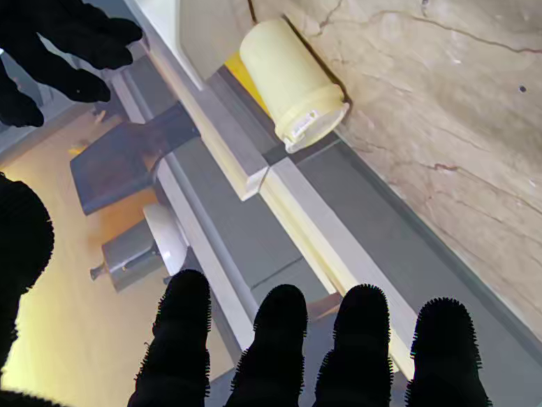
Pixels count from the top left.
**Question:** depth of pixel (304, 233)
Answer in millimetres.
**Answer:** About 531 millimetres.

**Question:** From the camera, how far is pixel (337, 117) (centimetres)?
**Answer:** About 48 centimetres.

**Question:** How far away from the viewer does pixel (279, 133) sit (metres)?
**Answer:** About 0.47 metres.

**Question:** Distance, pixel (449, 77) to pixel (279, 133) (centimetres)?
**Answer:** About 23 centimetres.

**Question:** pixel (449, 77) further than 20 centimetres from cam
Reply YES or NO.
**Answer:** YES.

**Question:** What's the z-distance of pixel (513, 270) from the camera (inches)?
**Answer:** About 14 inches.

